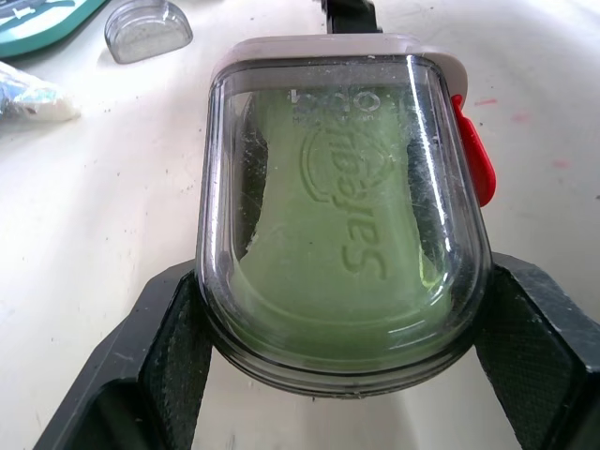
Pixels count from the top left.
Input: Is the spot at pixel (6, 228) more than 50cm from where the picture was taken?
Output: no
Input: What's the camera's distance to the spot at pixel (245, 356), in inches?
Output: 2.9in
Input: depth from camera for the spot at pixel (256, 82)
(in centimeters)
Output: 9.6cm
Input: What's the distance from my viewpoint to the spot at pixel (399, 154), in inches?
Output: 3.4in
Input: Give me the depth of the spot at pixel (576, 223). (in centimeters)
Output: 14.2cm
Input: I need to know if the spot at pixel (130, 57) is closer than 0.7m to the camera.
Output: yes
